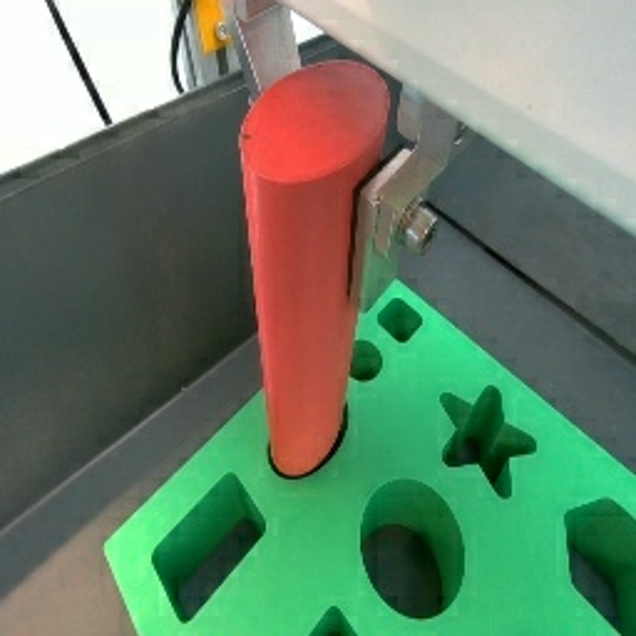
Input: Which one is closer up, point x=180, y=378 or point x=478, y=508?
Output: point x=478, y=508
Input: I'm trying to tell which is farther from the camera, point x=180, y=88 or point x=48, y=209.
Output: point x=180, y=88
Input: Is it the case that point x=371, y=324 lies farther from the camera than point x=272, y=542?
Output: yes
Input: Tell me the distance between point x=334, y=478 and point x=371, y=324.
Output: 9.2 cm
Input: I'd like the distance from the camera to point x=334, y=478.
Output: 21.6 cm
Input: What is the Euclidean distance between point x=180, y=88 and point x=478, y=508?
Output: 32.7 cm
